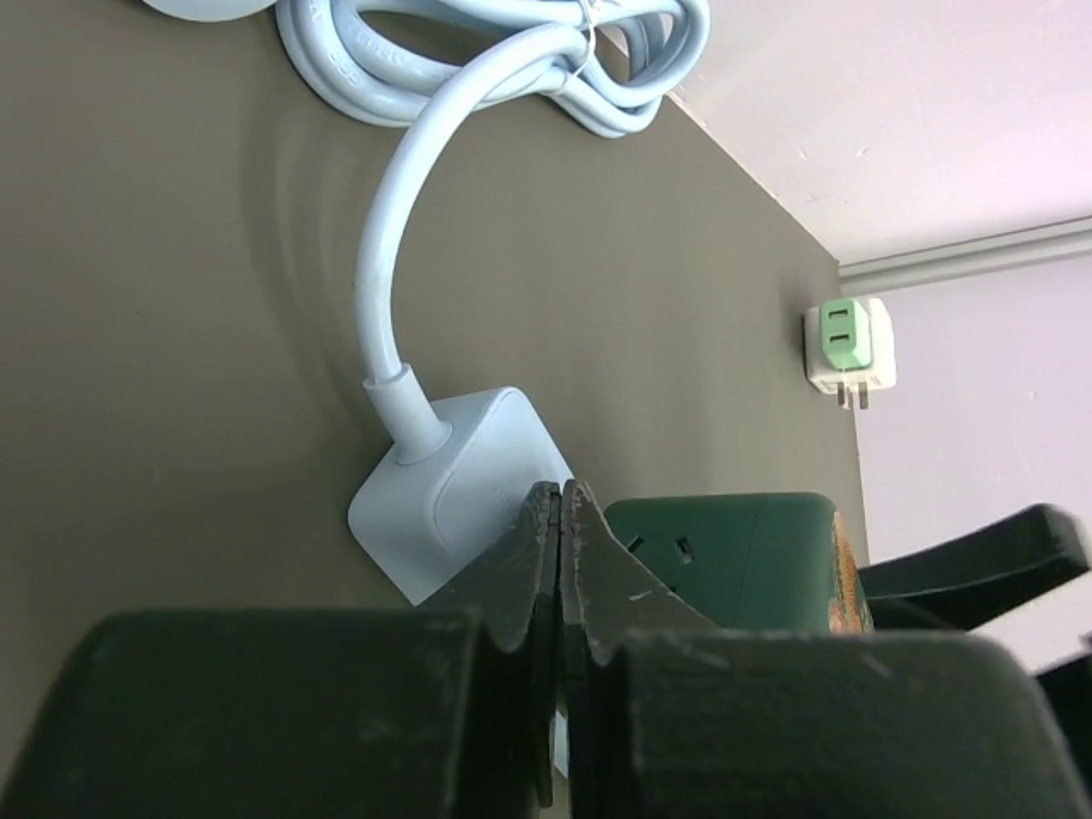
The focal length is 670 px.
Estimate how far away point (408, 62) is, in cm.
15.0
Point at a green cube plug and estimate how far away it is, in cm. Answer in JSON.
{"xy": [843, 319], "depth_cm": 44.4}
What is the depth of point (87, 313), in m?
0.104
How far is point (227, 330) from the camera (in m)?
0.124
